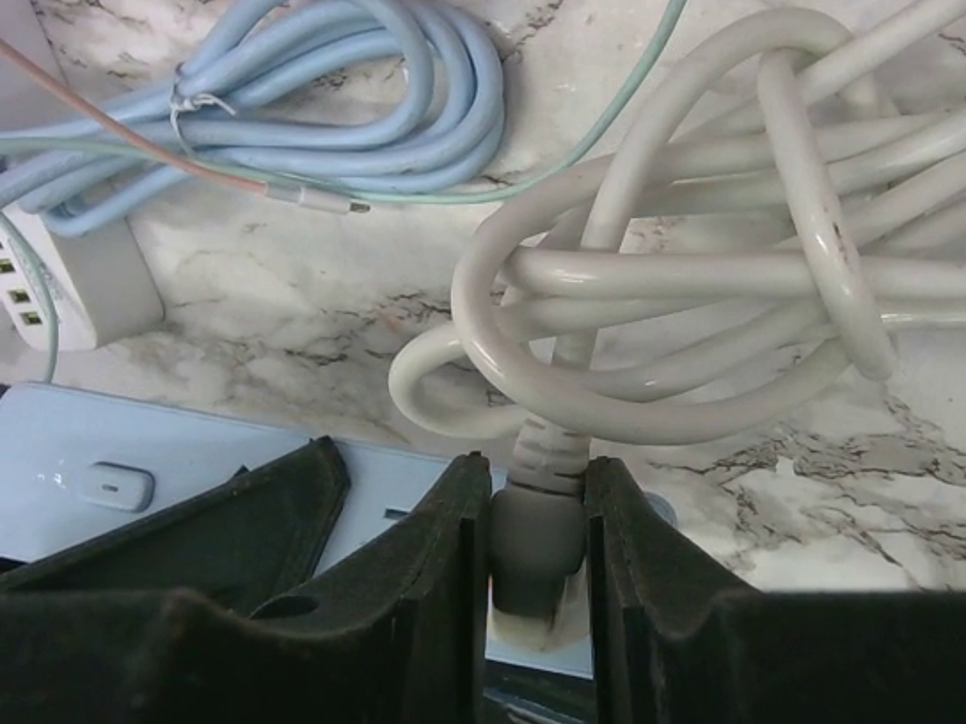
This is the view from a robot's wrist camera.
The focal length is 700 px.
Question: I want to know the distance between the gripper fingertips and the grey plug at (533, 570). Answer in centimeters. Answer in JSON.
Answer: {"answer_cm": 2.4}

